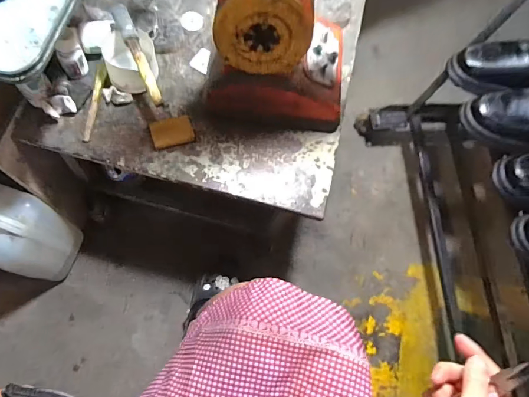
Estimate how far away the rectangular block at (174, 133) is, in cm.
60.3
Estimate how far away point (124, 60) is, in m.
0.577
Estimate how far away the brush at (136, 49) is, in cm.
57.6
